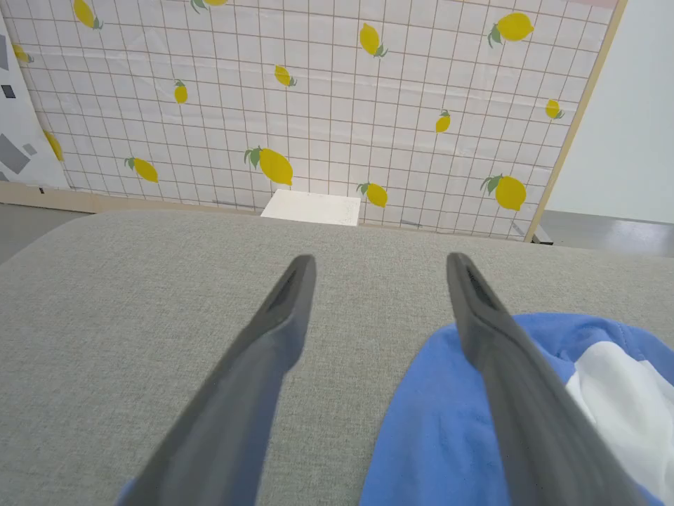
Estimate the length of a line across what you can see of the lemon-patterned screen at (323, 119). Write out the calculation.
Real span ≈ 127.2 cm
Endpoints: (39, 119), (577, 119)
Span in pixels = 577 − 39 = 538 px
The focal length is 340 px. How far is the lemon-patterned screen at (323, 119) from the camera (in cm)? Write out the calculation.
Depth = focal length × real span ÷ span in pixels = 340 × 127.2 ÷ 538 = 80.4 cm
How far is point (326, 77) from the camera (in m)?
0.73
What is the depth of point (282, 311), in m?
0.09
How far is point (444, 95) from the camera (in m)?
0.74
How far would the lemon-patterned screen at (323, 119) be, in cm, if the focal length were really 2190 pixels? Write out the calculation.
Depth = focal length × real span ÷ span in pixels = 2190 × 127.2 ÷ 538 = 517.8 cm
